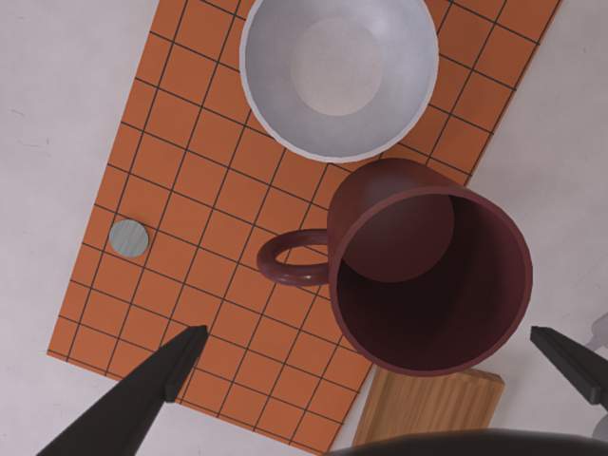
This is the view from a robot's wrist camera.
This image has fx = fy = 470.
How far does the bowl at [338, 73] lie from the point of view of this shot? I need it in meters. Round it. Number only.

0.27

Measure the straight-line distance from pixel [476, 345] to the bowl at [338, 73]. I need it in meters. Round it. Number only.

0.17

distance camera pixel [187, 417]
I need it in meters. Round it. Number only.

0.34

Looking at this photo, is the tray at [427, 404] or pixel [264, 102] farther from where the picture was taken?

tray at [427, 404]

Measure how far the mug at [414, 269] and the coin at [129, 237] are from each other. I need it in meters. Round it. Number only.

0.19

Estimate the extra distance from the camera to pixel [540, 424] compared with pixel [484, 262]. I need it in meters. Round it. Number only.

0.10

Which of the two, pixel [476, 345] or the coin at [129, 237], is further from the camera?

coin at [129, 237]

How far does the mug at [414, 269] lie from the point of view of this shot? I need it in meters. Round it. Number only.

0.30

